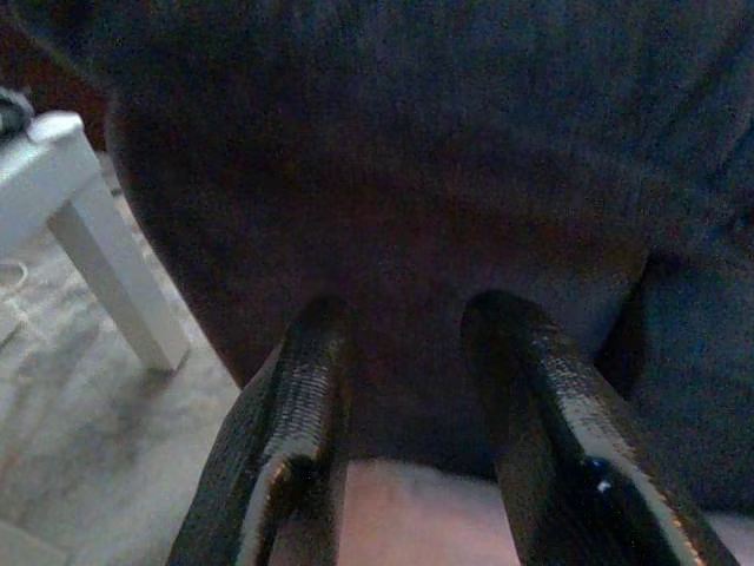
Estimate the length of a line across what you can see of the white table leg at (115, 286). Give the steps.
True size: about 6.7 cm
Opposite edges: (98, 298), (147, 266)
Size in pixels = sqrt((147 - 98)^2 + (298 - 266)^2) = 59 px
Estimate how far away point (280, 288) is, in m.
0.216
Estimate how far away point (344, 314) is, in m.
0.090
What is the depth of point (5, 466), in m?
0.587
